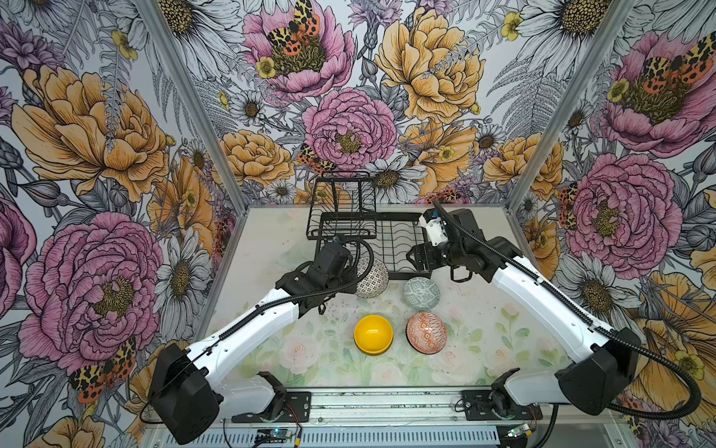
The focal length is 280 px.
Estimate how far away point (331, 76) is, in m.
0.874
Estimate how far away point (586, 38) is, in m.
0.799
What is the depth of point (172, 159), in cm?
83.3
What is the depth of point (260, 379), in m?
0.632
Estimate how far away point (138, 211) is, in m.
0.707
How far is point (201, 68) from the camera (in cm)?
85.0
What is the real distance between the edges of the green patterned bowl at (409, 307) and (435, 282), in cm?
12.2
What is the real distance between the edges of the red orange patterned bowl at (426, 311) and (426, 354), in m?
0.119
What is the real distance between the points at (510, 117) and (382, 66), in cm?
47.4
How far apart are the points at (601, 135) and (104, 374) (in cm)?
138.2
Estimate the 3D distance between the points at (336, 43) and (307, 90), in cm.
16.6
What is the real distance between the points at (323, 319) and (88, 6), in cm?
91.9
